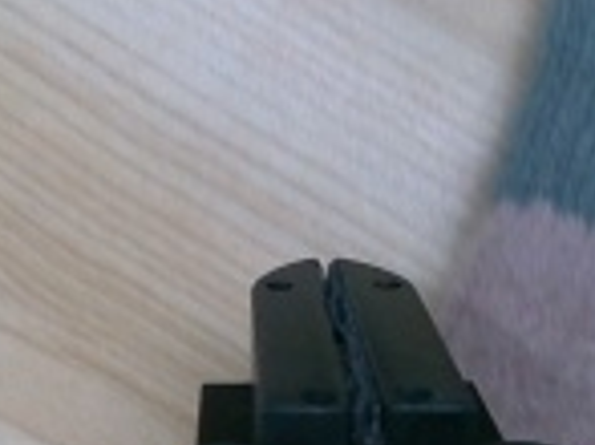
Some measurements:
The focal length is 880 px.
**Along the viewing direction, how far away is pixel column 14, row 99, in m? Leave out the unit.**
0.142

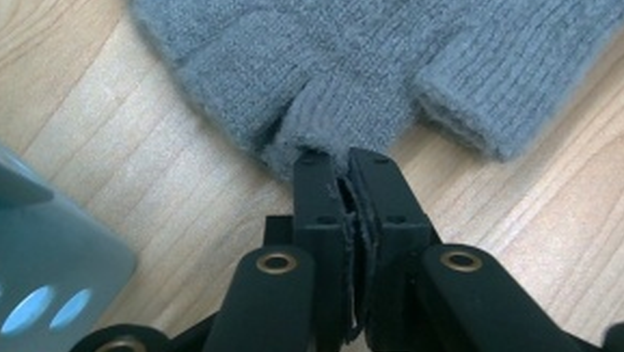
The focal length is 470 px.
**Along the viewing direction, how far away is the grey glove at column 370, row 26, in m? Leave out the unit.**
0.116

